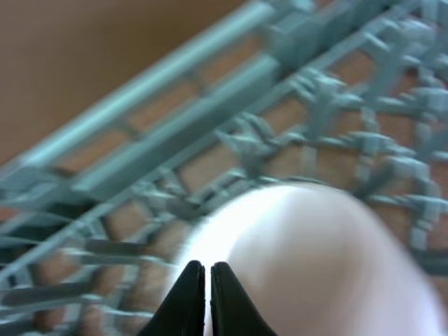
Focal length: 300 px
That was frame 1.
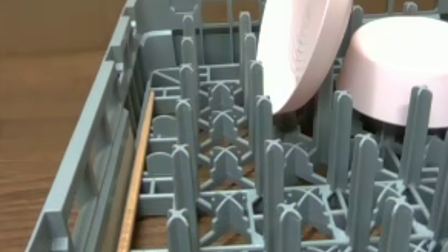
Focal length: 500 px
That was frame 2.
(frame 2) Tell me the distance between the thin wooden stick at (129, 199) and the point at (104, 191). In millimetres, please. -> 48
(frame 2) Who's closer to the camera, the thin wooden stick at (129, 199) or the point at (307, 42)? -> thin wooden stick at (129, 199)
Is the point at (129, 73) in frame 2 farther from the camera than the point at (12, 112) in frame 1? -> yes
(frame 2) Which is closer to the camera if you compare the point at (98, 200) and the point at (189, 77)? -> point at (98, 200)
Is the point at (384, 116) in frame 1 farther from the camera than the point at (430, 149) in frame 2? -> no
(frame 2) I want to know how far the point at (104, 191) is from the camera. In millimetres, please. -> 309
